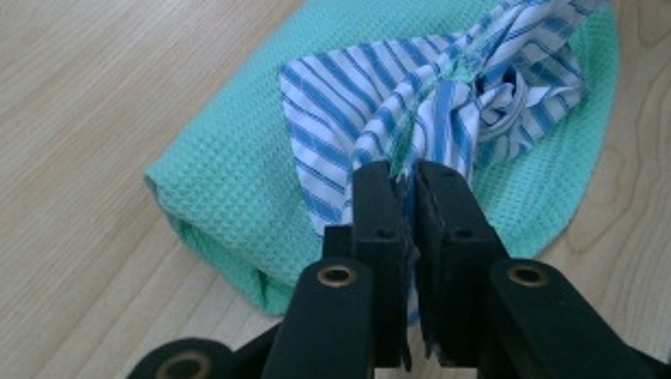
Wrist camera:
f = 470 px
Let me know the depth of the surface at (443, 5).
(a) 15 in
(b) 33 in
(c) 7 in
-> (c)
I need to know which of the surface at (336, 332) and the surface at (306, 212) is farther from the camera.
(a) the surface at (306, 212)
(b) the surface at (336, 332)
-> (a)
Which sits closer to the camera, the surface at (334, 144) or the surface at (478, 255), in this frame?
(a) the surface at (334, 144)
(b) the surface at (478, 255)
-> (b)
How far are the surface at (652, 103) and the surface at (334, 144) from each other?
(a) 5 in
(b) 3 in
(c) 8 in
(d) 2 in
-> (a)
